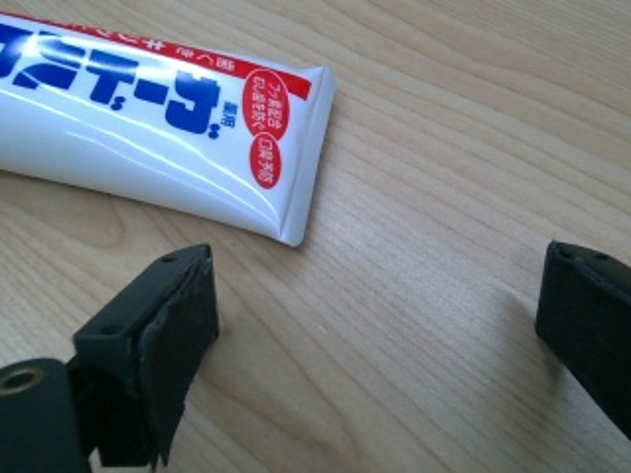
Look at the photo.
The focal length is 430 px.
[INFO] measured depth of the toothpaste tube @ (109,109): 10.8 cm
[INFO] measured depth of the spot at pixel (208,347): 9.4 cm
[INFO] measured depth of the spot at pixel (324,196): 12.3 cm
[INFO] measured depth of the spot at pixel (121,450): 6.5 cm
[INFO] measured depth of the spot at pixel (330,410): 9.7 cm
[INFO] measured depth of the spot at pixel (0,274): 11.5 cm
